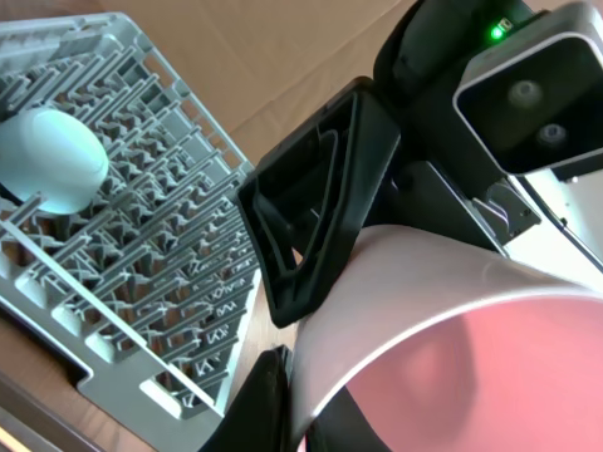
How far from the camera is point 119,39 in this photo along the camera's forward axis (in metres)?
0.682

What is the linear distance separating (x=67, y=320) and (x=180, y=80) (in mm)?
493

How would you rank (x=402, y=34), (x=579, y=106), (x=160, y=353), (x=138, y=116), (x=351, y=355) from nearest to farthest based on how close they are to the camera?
1. (x=351, y=355)
2. (x=579, y=106)
3. (x=402, y=34)
4. (x=160, y=353)
5. (x=138, y=116)

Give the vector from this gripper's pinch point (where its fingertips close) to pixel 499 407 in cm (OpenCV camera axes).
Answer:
(5.4, 1.3, 1.1)

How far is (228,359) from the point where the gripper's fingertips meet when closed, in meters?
0.482

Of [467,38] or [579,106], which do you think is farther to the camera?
[467,38]

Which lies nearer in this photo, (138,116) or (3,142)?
(3,142)

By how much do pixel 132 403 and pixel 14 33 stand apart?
420mm

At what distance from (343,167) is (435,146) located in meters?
0.067

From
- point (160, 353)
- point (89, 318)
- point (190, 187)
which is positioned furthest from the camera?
point (190, 187)

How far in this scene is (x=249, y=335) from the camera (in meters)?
0.680

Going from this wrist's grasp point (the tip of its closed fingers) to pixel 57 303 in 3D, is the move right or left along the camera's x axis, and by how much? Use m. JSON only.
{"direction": "left", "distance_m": 0.213}

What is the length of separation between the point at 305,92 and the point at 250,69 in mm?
124

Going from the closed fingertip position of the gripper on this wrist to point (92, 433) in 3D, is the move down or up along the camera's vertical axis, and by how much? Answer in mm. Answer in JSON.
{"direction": "down", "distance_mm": 168}

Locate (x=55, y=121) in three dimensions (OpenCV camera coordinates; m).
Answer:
(-0.257, -0.110, 0.418)

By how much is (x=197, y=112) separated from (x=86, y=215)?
1.132ft

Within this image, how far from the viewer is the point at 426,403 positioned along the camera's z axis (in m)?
0.116

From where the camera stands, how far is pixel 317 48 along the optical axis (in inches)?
32.48

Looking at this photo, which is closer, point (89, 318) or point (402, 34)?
point (402, 34)

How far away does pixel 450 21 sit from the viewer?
7.48 inches

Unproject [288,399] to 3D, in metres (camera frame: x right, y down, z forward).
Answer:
(-0.003, 0.033, 0.077)

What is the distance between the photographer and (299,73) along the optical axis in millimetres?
848

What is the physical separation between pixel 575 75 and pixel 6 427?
443 mm

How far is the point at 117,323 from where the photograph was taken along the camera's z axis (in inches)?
14.12

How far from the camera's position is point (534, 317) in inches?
3.57

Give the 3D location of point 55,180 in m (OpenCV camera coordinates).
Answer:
(-0.242, -0.045, 0.394)

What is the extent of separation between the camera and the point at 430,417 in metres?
0.116
